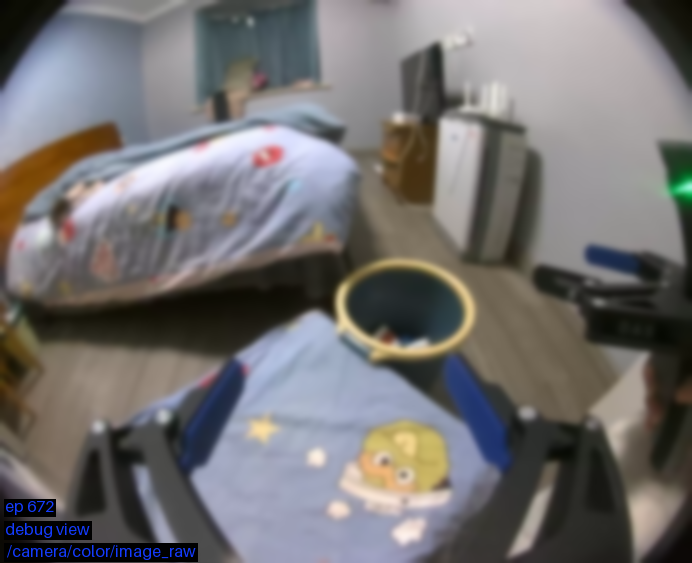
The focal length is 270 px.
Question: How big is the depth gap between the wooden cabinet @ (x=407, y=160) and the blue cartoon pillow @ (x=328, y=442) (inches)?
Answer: 41.6 inches

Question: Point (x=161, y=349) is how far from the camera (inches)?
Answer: 28.4 inches

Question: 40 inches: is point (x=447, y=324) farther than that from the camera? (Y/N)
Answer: N

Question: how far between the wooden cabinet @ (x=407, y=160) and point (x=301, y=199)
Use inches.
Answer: 43.5 inches

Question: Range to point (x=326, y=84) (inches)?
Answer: 91.9 inches

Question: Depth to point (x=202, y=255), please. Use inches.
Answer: 23.8 inches

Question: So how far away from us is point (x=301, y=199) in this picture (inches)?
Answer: 20.1 inches

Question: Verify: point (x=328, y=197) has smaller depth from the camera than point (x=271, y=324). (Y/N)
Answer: Y

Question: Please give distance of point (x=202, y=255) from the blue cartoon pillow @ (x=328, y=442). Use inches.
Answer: 20.9 inches

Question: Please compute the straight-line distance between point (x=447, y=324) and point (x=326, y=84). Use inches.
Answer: 116.5 inches

